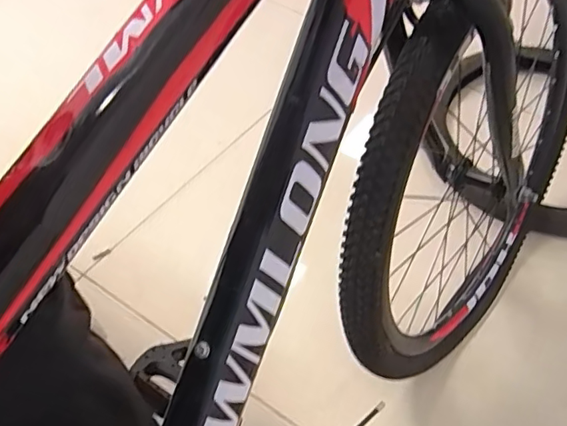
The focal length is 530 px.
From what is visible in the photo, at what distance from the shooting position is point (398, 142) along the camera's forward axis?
439 millimetres

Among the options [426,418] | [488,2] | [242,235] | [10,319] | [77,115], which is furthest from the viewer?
[426,418]

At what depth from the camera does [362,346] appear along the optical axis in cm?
54.2

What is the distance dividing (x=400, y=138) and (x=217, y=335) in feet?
0.73

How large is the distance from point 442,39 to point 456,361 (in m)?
0.47

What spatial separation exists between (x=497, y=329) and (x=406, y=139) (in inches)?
18.05

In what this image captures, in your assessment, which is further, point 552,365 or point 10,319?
point 552,365

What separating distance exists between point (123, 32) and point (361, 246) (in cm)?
27.9

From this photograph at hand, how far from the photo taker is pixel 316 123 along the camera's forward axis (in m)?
0.33

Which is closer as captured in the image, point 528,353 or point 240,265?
point 240,265

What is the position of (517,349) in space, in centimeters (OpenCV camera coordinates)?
(34.6, 20.1, 74.3)

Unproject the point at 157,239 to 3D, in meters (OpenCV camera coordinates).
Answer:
(-0.224, 0.051, 0.979)

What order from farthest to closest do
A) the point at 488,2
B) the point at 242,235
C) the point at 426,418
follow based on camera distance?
the point at 426,418, the point at 488,2, the point at 242,235

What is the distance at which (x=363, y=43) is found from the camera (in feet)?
1.10

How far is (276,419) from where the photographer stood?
2.333 feet

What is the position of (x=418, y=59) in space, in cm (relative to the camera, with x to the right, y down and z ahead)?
(11.0, -12.2, 44.0)

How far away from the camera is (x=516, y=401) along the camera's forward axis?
69.3 cm

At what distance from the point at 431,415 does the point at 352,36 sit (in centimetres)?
55.0

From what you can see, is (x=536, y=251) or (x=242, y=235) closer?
(x=242, y=235)

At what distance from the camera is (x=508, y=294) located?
80.4cm

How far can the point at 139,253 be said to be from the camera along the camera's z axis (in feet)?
3.13

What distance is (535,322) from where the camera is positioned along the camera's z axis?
0.77 metres

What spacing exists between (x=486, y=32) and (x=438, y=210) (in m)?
0.23
